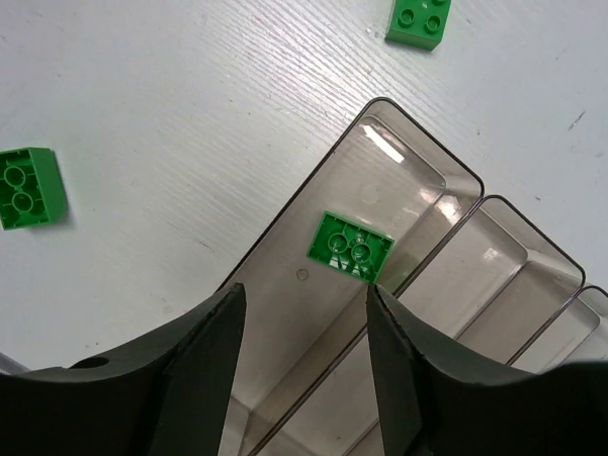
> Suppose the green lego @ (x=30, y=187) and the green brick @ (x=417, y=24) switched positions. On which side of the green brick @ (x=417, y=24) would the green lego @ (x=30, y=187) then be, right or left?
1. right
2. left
1. right
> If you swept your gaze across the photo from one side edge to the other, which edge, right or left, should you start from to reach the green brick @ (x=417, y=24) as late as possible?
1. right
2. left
2. left
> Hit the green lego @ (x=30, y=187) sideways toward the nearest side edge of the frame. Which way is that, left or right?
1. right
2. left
2. left
